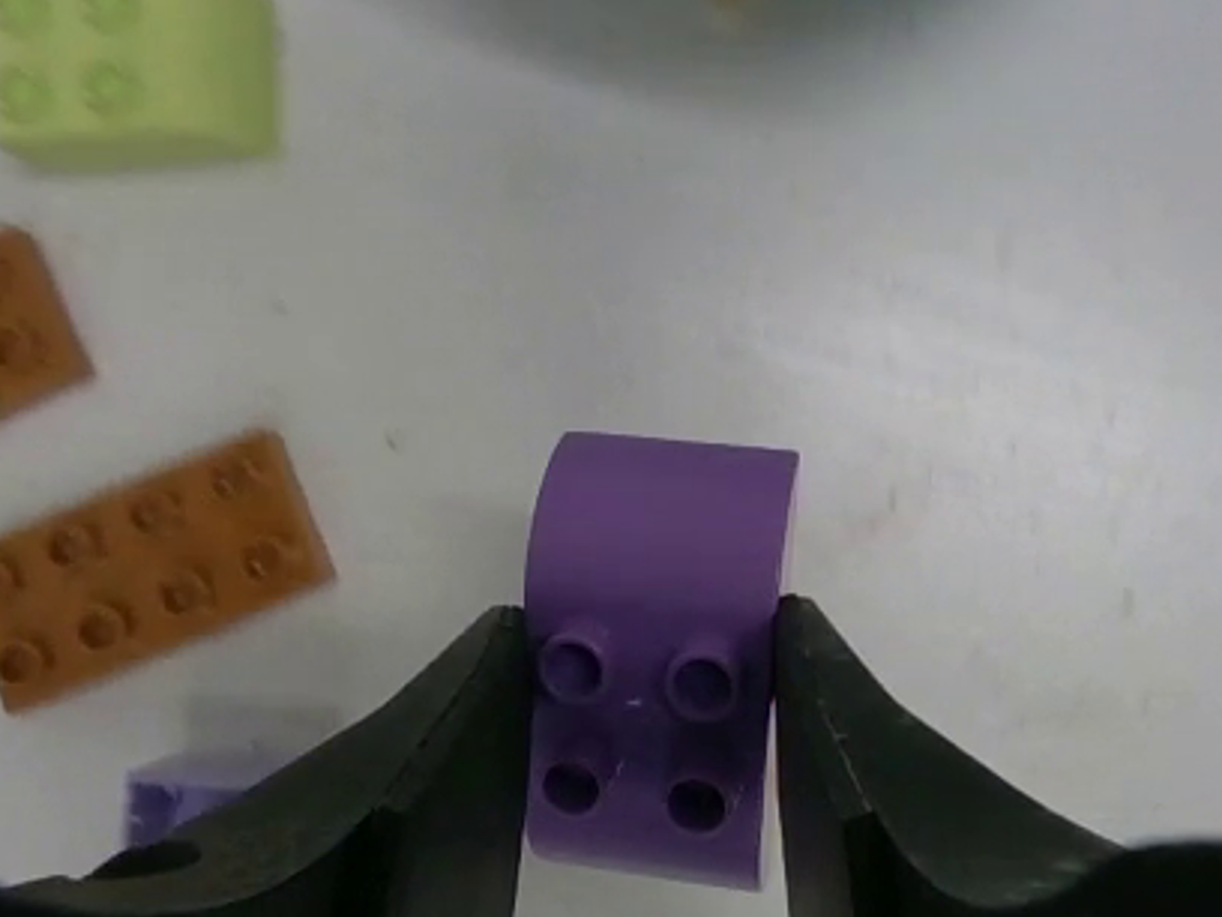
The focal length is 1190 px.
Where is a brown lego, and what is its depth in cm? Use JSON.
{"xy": [202, 543], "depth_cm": 21.7}
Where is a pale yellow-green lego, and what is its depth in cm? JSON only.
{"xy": [142, 61], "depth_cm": 21.3}
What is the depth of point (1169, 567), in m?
0.229
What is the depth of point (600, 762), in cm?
14.8
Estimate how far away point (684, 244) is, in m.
0.232
